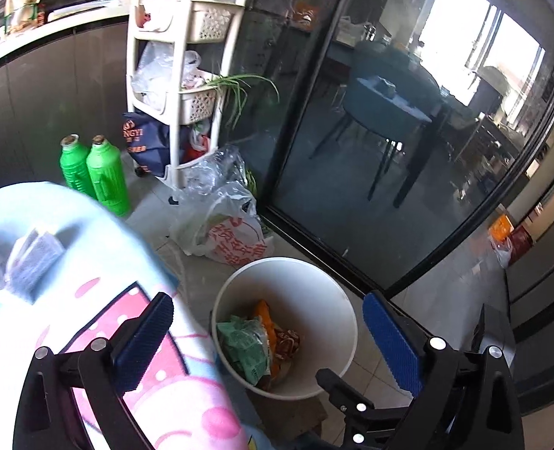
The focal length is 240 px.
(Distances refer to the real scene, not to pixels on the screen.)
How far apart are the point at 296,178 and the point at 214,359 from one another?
773 millimetres

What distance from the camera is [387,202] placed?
2.313 feet

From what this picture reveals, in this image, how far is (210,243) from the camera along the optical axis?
80.3 cm

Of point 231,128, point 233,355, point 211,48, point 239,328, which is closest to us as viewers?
point 233,355

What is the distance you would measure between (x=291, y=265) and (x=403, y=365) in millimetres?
273

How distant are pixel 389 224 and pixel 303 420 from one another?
638mm

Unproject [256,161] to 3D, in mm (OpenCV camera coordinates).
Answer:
(-76, -239, 873)

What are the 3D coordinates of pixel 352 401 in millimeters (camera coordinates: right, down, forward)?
(55, 124, 128)

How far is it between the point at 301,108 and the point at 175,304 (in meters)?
0.683

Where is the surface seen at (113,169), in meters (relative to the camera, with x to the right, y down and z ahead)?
(-0.541, -0.187, 0.638)

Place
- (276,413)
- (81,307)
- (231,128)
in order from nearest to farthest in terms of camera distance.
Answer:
(81,307)
(276,413)
(231,128)

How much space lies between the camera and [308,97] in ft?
2.138

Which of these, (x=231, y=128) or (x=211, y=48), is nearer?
(x=211, y=48)

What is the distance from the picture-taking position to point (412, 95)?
48.3 cm

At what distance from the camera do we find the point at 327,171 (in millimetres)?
775

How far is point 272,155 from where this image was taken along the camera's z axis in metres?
0.810

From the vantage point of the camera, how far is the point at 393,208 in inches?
27.66

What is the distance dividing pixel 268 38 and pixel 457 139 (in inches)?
24.21

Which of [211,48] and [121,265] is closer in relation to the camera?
[121,265]

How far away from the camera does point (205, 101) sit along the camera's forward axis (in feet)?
2.226

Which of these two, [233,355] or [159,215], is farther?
[159,215]

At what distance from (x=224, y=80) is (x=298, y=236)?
656mm

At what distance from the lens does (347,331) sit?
0.308 metres
